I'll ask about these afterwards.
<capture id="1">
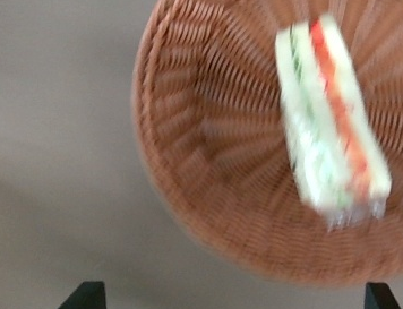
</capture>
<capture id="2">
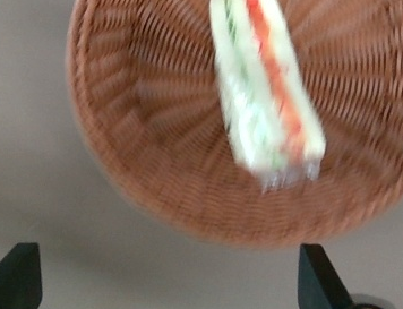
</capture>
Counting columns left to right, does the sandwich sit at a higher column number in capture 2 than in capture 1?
no

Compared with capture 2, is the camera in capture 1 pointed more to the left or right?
left

